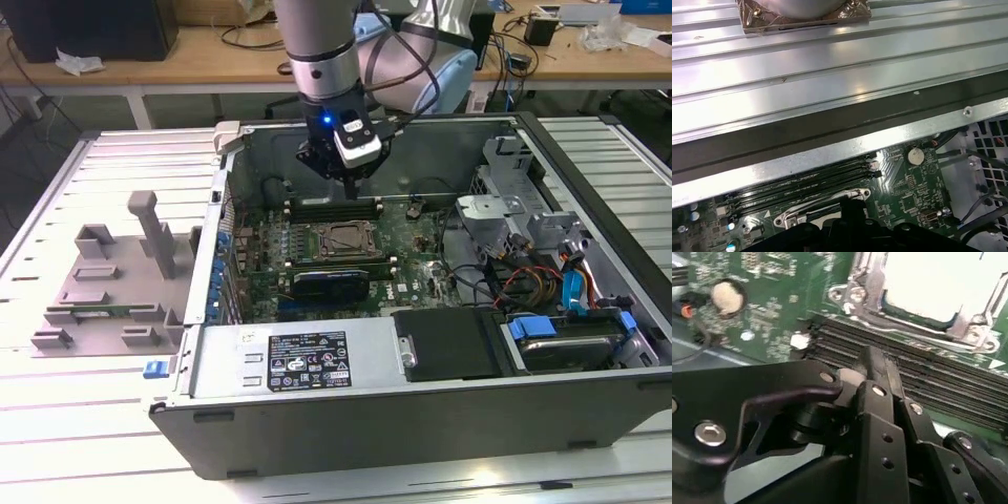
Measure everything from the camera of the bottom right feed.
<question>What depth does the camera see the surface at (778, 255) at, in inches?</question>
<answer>approx. 8.1 inches</answer>
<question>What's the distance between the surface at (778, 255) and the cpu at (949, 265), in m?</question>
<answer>approx. 0.098 meters</answer>
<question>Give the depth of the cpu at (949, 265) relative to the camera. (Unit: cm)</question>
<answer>approx. 17.8 centimeters</answer>
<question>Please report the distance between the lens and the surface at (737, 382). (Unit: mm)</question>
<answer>approx. 92 millimeters</answer>
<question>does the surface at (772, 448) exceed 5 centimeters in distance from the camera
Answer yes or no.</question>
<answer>yes</answer>
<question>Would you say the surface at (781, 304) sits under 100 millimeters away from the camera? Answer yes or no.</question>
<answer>no</answer>
